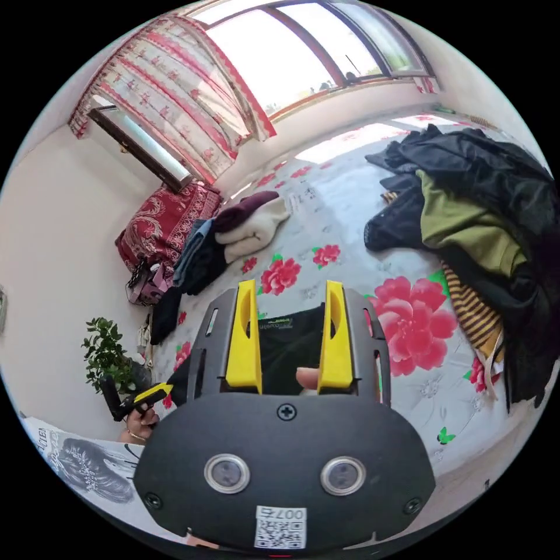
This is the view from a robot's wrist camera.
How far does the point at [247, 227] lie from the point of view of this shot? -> 56.4 cm
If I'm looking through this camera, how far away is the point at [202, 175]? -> 125.7 cm
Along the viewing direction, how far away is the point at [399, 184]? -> 36.3 cm
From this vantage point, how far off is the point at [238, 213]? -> 54.2 cm
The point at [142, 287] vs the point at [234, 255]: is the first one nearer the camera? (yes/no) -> no
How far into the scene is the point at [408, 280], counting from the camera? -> 27.0 cm
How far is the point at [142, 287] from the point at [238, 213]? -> 92.9 cm
